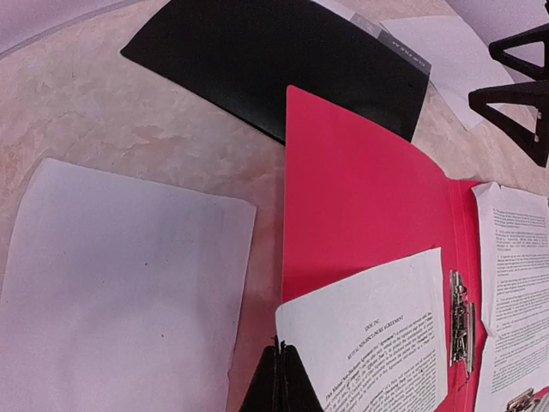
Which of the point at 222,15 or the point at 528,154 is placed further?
the point at 222,15

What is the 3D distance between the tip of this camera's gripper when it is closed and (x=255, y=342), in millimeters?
139

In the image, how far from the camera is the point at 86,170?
0.23 meters

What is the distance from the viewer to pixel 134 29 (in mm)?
281

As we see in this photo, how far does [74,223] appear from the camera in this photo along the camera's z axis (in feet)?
0.70

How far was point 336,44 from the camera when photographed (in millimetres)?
310

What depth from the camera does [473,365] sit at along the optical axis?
0.23 metres

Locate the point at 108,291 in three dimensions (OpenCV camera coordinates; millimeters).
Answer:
(-130, 66, 205)

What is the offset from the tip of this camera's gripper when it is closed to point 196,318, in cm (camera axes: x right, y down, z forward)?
(-6.2, 3.4, 12.2)

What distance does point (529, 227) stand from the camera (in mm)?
318

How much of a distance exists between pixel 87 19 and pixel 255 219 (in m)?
0.33

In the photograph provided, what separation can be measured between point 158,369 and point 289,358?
0.17m

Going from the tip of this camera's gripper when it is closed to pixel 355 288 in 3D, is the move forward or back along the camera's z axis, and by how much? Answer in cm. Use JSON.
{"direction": "forward", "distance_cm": 6.4}

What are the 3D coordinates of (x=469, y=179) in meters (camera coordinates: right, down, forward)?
(0.245, -0.034, 0.327)

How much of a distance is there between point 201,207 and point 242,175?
0.149ft

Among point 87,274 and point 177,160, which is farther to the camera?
point 177,160

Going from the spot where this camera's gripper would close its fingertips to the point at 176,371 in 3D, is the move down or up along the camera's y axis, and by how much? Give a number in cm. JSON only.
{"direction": "down", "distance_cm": 7.5}

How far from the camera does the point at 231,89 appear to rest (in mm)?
275

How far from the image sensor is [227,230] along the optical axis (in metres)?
0.24

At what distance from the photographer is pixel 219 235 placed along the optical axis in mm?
239

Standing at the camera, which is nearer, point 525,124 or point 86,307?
point 86,307

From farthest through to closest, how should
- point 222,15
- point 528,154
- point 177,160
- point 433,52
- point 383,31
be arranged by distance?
point 433,52 → point 383,31 → point 222,15 → point 177,160 → point 528,154

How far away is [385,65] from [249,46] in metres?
0.16

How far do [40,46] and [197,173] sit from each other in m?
0.27

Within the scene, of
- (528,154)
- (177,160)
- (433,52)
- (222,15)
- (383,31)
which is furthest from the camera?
(433,52)

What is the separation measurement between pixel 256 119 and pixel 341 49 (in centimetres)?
14.1

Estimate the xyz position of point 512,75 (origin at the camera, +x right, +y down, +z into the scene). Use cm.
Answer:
(51.2, -28.1, 47.0)
